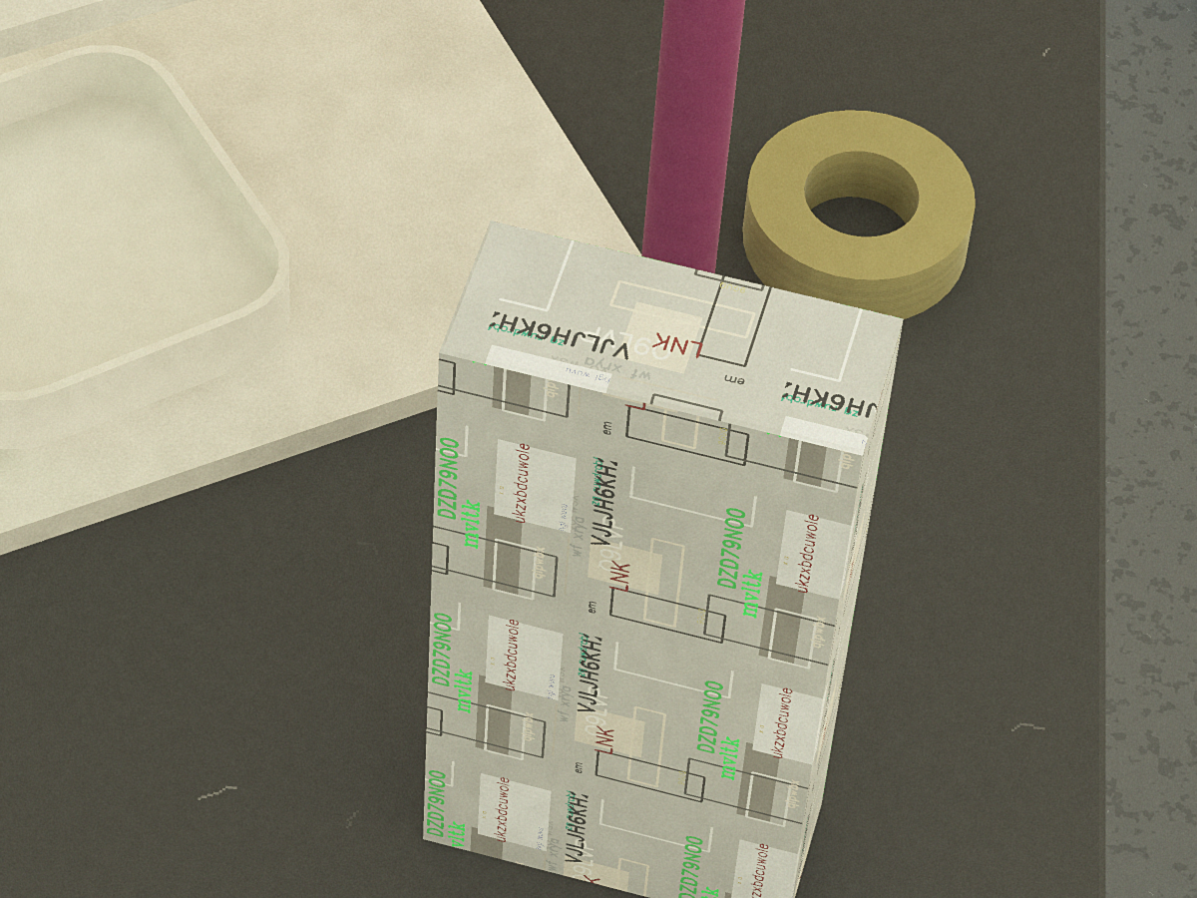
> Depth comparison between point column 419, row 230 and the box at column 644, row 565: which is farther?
point column 419, row 230
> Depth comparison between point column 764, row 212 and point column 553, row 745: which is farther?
point column 764, row 212
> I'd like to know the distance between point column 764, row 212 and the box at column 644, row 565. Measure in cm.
24.2
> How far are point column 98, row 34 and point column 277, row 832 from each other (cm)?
27.1
